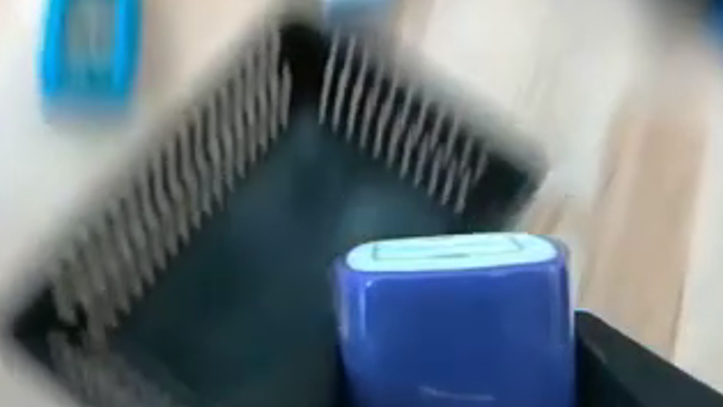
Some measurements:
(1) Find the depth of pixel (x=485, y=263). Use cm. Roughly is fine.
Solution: It's 8 centimetres away.
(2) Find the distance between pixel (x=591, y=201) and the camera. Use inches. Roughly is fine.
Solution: Roughly 12 inches.
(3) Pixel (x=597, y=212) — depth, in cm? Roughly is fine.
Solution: It's about 32 centimetres away.
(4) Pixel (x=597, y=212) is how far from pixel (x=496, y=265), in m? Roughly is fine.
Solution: Roughly 0.25 metres.
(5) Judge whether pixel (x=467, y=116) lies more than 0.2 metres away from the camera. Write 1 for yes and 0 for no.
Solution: 1
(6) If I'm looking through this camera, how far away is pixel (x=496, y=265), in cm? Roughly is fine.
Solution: 8 centimetres, roughly.
